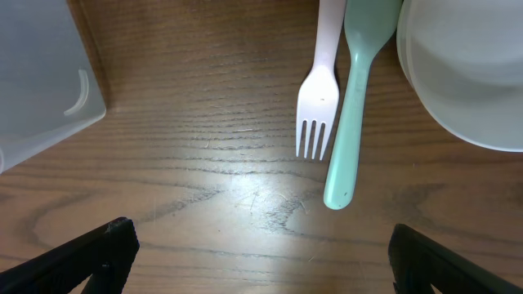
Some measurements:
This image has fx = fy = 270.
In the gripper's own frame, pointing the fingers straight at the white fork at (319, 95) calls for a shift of 3.7 cm right and 3.1 cm up.
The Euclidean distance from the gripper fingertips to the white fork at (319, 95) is 10.5 cm.
